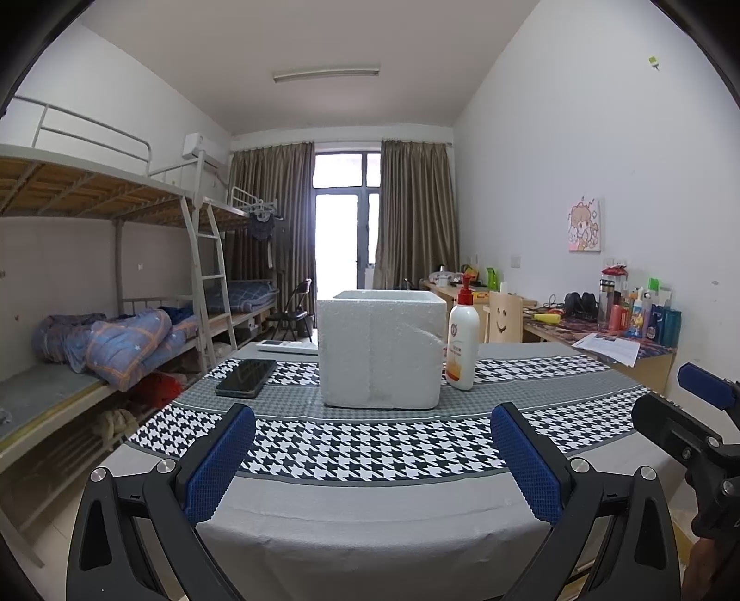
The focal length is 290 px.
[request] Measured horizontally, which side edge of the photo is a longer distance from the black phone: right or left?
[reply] right
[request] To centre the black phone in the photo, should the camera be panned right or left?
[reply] left
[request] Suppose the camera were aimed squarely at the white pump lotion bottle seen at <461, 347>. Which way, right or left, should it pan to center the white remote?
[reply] left
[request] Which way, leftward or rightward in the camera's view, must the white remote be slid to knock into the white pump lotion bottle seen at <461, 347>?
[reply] rightward
